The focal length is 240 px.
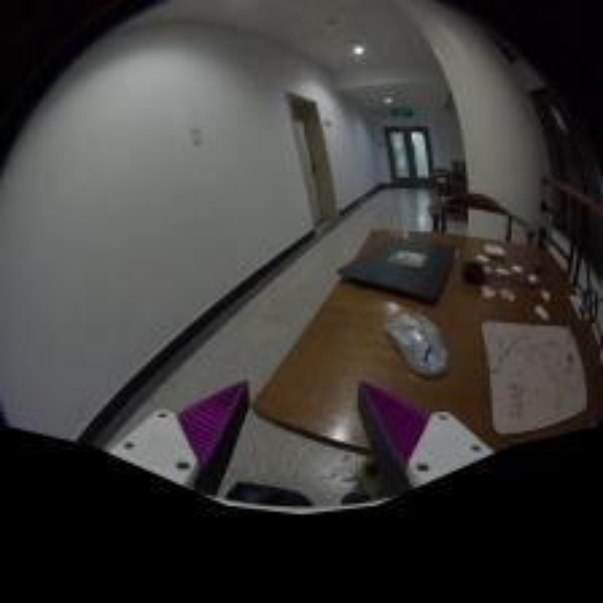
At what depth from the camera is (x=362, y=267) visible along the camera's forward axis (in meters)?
0.529

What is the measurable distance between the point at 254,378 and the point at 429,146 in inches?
276.00

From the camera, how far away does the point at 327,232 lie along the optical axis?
11.554 feet

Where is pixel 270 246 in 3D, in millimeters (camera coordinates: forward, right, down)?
(2497, -340, -589)

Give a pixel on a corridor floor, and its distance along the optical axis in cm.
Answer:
(230,318), 200.3 cm

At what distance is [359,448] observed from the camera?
0.710ft

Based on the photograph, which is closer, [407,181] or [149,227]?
[149,227]

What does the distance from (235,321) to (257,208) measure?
3.710 ft

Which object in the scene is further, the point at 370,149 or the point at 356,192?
the point at 370,149

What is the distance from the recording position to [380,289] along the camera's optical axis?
0.467 meters

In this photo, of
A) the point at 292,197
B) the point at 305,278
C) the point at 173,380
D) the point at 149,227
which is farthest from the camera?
the point at 292,197

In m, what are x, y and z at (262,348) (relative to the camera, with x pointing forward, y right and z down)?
(1.612, -0.276, 0.335)

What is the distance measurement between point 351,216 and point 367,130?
327.3cm

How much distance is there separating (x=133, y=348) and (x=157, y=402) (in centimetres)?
41.3

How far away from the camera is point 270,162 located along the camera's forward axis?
7.244ft

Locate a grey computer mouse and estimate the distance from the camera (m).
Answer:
(415, 340), 0.297 m

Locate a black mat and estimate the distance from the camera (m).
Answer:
(405, 265), 0.513 m

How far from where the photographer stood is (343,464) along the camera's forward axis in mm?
826

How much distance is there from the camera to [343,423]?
0.245 m

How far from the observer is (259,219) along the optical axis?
2264 mm

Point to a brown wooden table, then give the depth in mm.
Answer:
(351, 356), 334 mm
